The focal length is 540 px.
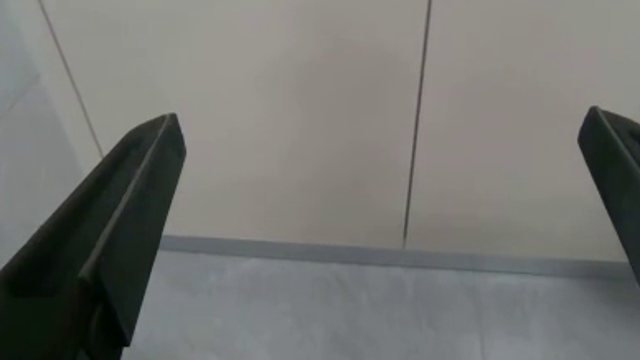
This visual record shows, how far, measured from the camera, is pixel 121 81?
622 millimetres

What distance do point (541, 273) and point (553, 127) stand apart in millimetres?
342

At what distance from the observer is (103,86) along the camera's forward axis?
0.631m

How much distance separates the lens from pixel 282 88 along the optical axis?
60.1 cm

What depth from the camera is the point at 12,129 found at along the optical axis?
0.593 m

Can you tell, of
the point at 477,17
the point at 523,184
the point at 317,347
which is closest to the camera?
the point at 477,17

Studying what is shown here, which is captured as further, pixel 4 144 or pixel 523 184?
pixel 523 184

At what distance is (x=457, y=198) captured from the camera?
0.691m

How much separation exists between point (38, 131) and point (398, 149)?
16.58 inches

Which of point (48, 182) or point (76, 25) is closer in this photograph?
point (76, 25)

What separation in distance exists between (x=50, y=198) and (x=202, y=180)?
0.181 metres

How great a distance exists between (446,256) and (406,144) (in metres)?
0.287

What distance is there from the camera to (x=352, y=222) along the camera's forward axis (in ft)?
2.453

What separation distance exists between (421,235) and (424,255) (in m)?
0.115

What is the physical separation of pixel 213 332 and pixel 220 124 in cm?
34.5

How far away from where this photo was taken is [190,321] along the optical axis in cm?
84.0

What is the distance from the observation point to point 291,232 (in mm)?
775

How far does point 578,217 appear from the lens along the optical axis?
2.250 feet

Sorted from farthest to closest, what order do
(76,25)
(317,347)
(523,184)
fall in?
(317,347) → (523,184) → (76,25)

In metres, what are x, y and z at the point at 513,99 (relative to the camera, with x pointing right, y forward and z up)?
(0.209, 0.572, 0.087)

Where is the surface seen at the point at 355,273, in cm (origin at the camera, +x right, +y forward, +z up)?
(5.6, 88.1, -15.1)

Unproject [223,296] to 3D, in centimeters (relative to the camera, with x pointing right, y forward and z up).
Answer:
(-15.3, 86.6, -18.3)

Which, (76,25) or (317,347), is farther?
(317,347)
